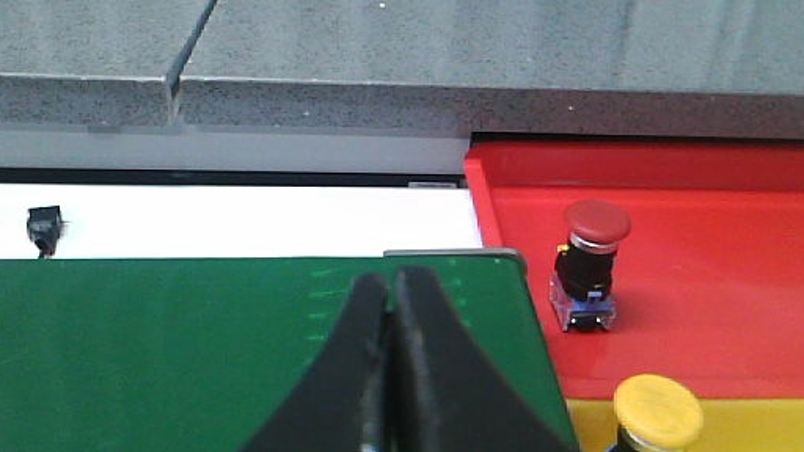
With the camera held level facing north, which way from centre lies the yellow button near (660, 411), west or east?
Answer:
East
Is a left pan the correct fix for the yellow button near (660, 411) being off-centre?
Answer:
No
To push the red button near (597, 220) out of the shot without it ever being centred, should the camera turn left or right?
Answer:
Left
